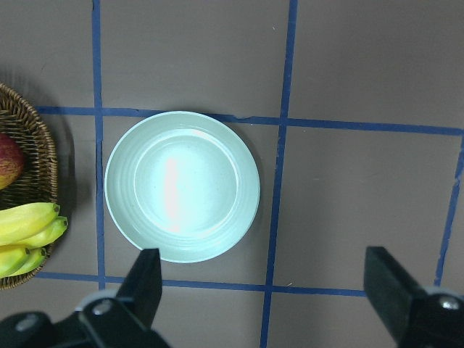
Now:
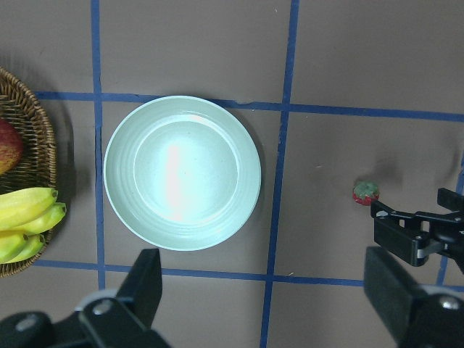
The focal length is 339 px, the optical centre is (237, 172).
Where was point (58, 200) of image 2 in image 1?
[60, 214]
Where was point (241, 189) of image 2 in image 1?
[240, 202]
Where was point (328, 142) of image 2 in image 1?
[325, 155]
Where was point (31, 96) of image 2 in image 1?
[33, 112]
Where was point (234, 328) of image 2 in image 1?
[234, 338]
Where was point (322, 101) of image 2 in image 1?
[319, 115]
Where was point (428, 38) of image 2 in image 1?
[423, 53]
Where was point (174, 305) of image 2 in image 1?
[174, 316]
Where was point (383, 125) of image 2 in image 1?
[379, 139]
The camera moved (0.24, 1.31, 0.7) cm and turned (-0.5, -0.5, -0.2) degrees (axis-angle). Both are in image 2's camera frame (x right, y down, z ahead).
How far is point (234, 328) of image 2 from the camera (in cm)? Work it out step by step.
Same point in image 1: (234, 338)
Lens distortion: small
Corrected for the turn = (234, 338) rotated by (0.5, 0.5, 0.2) degrees = (236, 334)
Shift in y = 334 - 328 = 6 px, too small to triangulate
Depth ~ 49.6 cm
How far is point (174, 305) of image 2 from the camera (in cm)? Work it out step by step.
Same point in image 1: (174, 316)
Lens distortion: small
Corrected for the turn = (174, 316) rotated by (0.5, 0.5, 0.2) degrees = (177, 312)
Shift in y = 312 - 305 = 7 px, too small to triangulate
Depth ~ 49.0 cm
